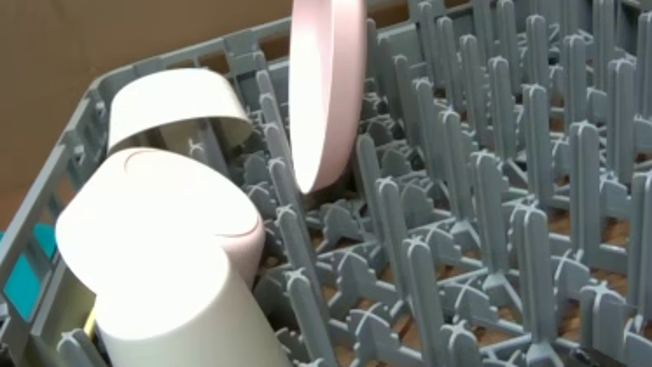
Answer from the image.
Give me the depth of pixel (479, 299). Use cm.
29.9 cm.
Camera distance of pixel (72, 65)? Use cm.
56.9 cm.
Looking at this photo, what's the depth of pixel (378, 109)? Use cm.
52.8 cm.
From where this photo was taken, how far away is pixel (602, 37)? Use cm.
48.9 cm.
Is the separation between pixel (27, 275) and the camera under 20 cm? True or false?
False.
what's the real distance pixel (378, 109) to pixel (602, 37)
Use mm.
196 mm.
